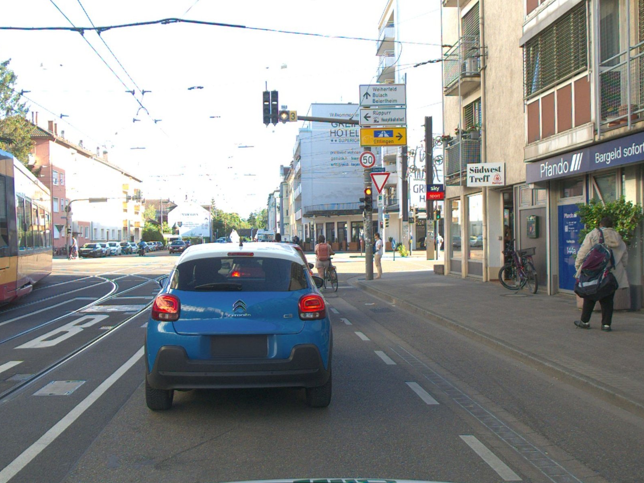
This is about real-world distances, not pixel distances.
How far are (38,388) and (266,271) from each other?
3.02 metres

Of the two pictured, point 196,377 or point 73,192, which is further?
point 73,192

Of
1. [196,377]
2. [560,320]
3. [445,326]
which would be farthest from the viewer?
[445,326]

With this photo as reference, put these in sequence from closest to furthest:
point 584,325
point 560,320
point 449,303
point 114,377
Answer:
point 114,377 < point 584,325 < point 560,320 < point 449,303

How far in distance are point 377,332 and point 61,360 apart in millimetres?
5229

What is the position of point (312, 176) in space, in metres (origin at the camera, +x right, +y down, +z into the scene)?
(-1.11, -7.02, 74.11)

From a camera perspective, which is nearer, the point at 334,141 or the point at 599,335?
the point at 599,335

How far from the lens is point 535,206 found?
16.1m

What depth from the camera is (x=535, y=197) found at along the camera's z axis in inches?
634

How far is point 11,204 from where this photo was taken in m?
13.5

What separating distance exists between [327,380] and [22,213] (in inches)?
442

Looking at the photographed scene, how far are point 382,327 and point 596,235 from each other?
159 inches

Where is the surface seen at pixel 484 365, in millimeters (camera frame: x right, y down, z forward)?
(1979, 1442, 7953)

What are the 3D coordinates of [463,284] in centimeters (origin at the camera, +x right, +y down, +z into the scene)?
(399, 115, 1840)

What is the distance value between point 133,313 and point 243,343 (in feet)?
28.5

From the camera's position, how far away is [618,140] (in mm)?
11337

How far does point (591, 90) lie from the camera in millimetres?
12036

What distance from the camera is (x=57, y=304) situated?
1524cm

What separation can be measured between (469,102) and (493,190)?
327 cm

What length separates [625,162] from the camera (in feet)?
36.6

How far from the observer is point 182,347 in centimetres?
548

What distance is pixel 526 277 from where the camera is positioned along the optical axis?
51.9 ft

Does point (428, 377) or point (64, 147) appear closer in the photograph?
point (428, 377)
